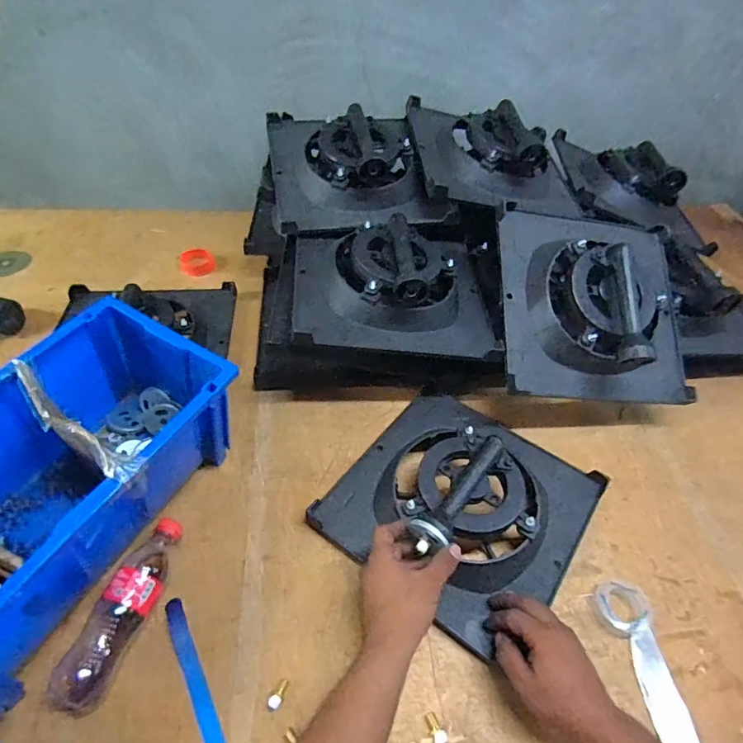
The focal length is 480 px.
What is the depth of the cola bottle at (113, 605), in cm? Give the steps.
Edges: (175, 520), (62, 710)
Actual size ≈ 24.2 cm
Size in the image = √((175 - 62)² + (710 - 520)²) = 221 px
Distance from the camera = focal length · actual size / size in the image = 480 · 24.2 / 221 = 52.6 cm
